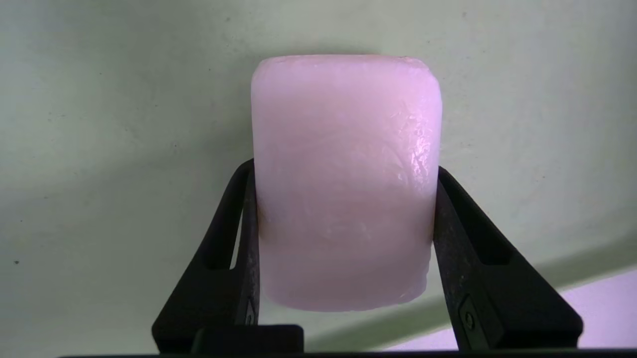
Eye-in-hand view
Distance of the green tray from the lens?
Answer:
12.7 cm
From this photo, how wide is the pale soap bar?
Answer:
6.4 cm
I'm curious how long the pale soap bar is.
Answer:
9.0 cm
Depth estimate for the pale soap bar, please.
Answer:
10.8 cm
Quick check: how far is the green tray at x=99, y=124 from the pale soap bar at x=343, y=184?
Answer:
10.1 cm
